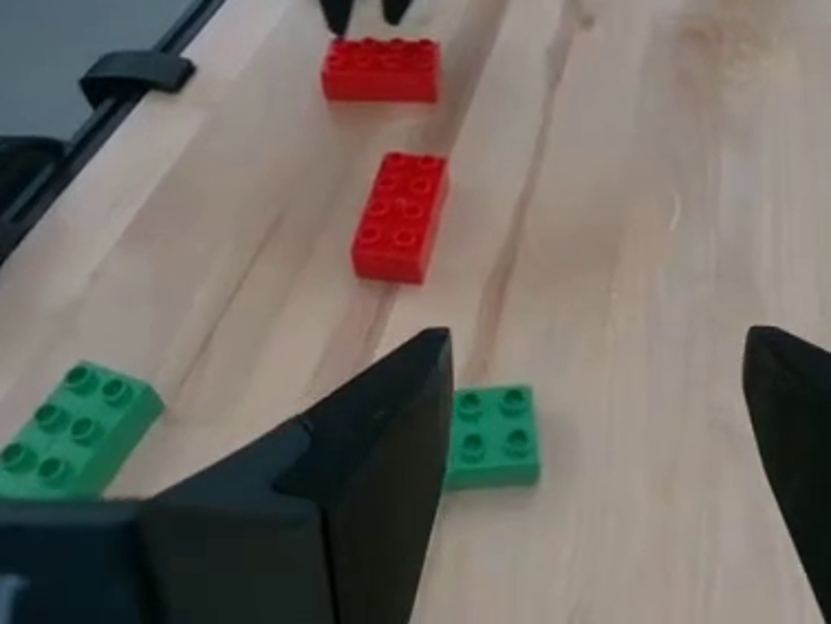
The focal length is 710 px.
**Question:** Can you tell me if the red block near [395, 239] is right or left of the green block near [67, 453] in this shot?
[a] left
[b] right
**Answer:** [b]

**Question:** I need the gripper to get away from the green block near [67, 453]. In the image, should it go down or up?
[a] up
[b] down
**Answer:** [a]

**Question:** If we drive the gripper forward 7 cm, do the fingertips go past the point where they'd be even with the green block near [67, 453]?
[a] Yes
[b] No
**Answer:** [b]

